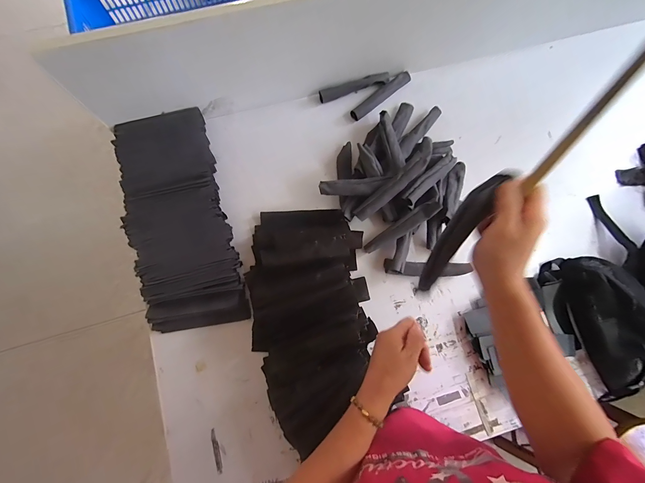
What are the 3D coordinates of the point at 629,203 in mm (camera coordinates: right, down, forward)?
(765, -96, 722)

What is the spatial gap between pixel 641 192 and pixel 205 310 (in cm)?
109.1

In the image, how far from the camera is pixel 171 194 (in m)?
0.640

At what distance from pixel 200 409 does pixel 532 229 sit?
65.7 centimetres

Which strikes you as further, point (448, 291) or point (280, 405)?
point (448, 291)

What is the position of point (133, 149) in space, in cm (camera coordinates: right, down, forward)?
(-43.2, -21.2, 66.2)

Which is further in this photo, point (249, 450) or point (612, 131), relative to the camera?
point (612, 131)

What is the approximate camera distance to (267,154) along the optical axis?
719 mm

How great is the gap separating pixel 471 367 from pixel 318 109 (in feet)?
2.318

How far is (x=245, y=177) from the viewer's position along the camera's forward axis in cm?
70.5

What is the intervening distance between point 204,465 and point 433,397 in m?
0.480

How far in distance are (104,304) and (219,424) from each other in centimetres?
185.8

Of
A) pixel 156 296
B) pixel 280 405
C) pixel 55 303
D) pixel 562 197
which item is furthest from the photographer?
pixel 55 303

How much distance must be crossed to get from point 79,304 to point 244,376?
71.29 inches

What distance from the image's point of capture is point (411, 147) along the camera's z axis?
68.4 centimetres

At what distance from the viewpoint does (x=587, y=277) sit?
628mm

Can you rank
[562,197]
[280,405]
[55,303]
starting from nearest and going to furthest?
1. [280,405]
2. [562,197]
3. [55,303]

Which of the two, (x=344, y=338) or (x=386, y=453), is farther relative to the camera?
(x=344, y=338)

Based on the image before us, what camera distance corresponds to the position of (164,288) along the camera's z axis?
604 millimetres

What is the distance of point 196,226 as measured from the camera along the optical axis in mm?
629

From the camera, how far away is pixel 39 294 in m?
1.632

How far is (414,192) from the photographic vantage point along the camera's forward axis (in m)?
0.629

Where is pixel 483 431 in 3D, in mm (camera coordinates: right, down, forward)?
(332, 391, 596)
